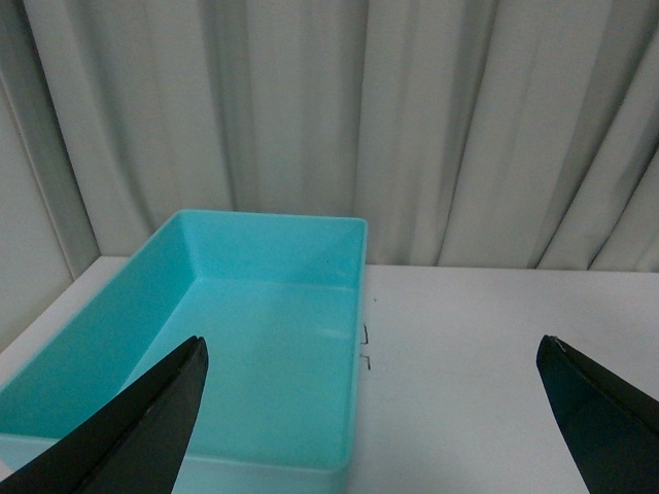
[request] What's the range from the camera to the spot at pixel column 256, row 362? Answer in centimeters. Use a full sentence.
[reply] Relative to the camera, the spot at pixel column 256, row 362 sits at a depth of 44 cm.
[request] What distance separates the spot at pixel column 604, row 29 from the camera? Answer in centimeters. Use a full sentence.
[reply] The range from the camera to the spot at pixel column 604, row 29 is 42 cm.
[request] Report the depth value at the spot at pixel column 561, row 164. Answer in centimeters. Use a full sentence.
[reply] The z-distance from the camera to the spot at pixel column 561, row 164 is 50 cm.
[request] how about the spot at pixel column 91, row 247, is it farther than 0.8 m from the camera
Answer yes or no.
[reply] no
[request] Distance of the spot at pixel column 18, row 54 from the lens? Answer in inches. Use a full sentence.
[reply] The distance between the lens and the spot at pixel column 18, row 54 is 17 in.
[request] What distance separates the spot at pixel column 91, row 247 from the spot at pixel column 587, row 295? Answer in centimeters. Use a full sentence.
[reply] Measured in 3D, the distance from the spot at pixel column 91, row 247 to the spot at pixel column 587, row 295 is 70 cm.
